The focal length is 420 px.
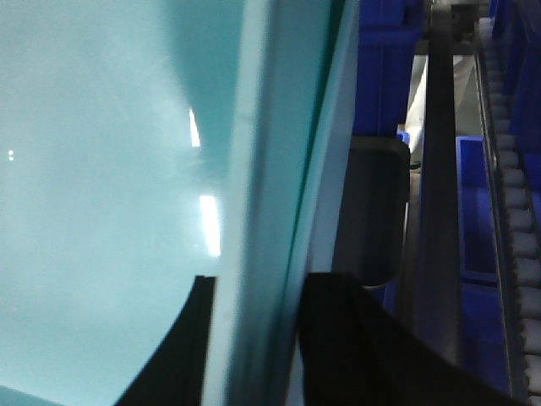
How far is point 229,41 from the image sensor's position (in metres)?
0.179

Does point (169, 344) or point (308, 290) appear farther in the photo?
point (308, 290)

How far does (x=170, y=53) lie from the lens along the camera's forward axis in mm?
178

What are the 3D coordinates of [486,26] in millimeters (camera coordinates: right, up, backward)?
(381, 285, -742)

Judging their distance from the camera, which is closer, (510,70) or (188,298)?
(188,298)

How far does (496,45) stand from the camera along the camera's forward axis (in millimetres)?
700

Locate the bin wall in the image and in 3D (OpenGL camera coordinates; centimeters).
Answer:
(270, 170), at (0.0, 0.4, -8.1)

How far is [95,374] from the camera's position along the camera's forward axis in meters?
0.202

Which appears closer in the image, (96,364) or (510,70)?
(96,364)

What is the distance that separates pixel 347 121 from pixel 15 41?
0.155 metres

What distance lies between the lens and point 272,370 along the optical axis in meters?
0.094

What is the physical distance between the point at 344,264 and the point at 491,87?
395 millimetres

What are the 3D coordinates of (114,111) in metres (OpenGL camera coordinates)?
(-0.069, 0.035, -0.188)

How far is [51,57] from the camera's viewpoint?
19.2cm

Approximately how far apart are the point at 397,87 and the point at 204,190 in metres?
0.426

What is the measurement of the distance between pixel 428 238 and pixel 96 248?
32.0cm

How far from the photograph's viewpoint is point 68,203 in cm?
20.6

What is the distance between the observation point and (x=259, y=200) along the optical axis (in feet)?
0.254
